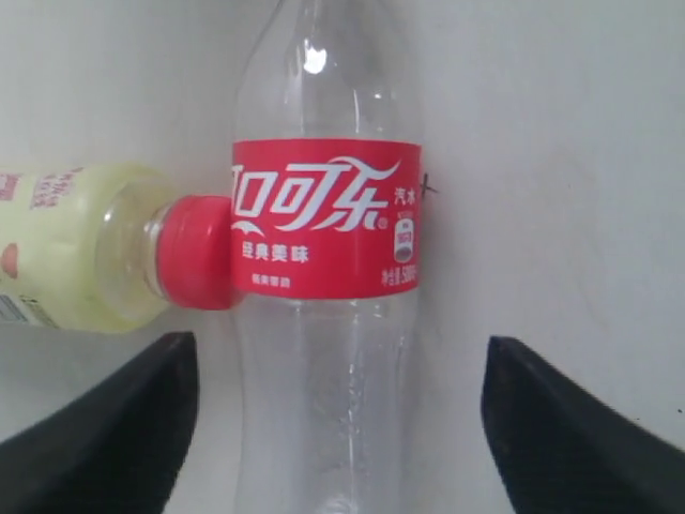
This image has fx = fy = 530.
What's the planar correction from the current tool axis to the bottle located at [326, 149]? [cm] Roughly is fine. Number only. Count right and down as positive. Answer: [-1, -4]
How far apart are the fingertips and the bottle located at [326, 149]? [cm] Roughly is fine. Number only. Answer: 6
